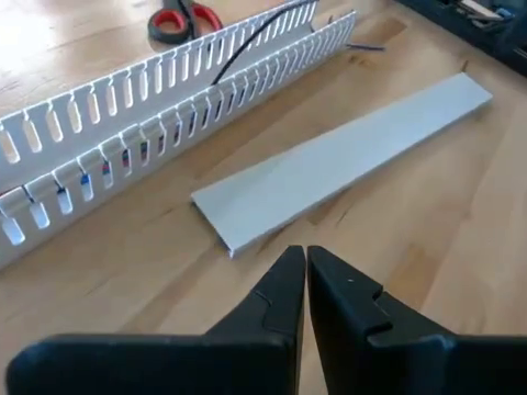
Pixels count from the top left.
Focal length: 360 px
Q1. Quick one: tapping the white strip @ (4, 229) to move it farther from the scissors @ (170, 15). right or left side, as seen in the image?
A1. right

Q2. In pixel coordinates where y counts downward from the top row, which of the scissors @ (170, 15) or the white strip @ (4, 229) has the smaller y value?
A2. the scissors

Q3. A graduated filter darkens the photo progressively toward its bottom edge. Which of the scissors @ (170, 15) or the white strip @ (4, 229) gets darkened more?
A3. the white strip

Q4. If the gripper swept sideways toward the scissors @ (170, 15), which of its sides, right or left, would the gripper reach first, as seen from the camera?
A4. right

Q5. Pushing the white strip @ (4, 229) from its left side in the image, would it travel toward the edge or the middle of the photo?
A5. the middle

